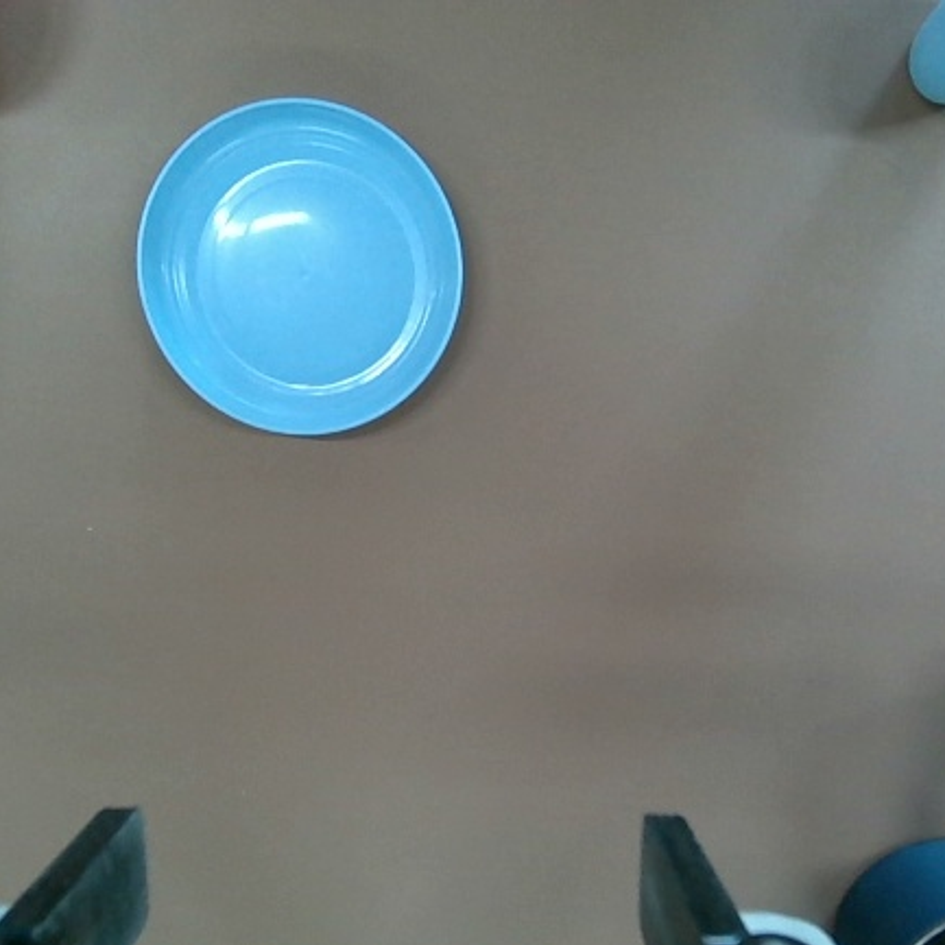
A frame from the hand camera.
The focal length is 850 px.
Prompt: Which way is the blue plate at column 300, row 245 from the hand, and how far along each of the hand's axes?
A) right: 8.4 centimeters / down: 19.3 centimeters / forward: 39.2 centimeters
B) left: 8.4 centimeters / down: 19.3 centimeters / forward: 39.2 centimeters
C) right: 8.4 centimeters / up: 19.3 centimeters / forward: 39.2 centimeters
D) left: 8.4 centimeters / up: 19.3 centimeters / forward: 39.2 centimeters
Response: D

